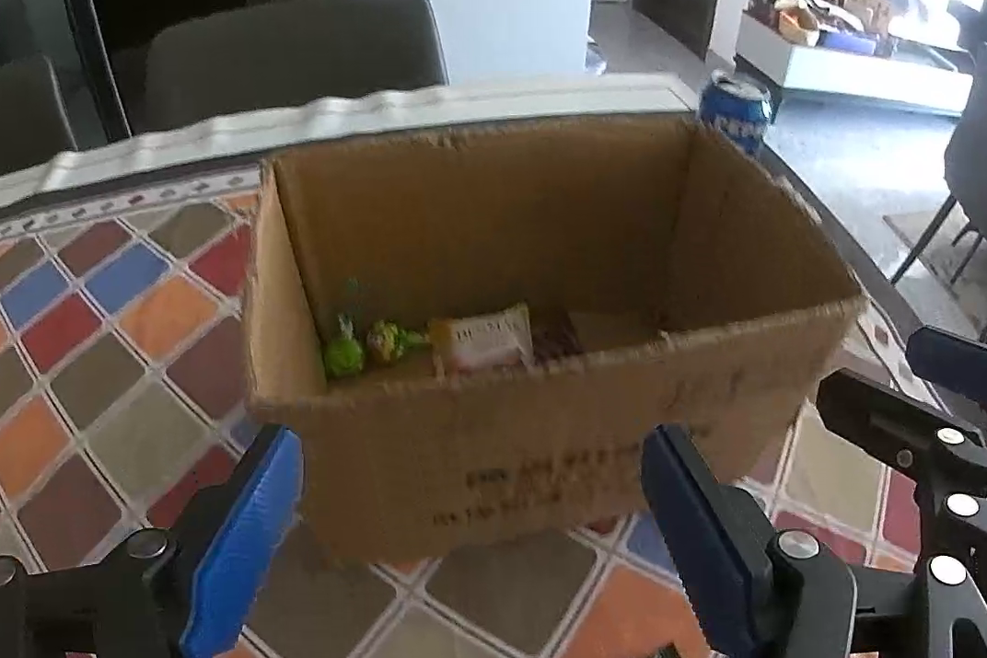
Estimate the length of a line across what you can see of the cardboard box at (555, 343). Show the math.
Actual span ≈ 19.4 cm
Edges: (535, 121), (572, 524)
Span in the image = √((572 − 535)² + (524 − 121)²) = 405 px
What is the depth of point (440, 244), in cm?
30.0
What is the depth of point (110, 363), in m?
0.343
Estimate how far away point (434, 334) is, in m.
0.328
